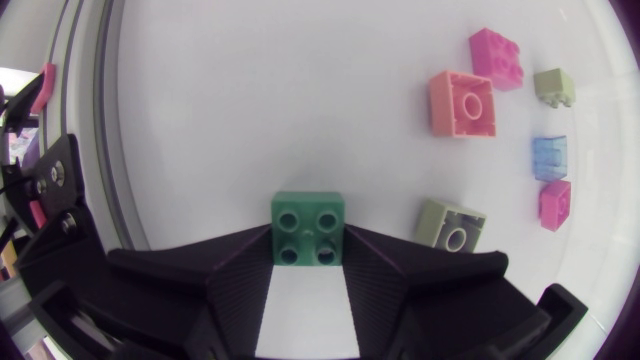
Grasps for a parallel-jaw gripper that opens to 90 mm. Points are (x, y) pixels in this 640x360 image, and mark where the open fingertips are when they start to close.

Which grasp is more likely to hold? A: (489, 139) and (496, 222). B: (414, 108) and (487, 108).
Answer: B

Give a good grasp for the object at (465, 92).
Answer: [[442, 61], [471, 155]]

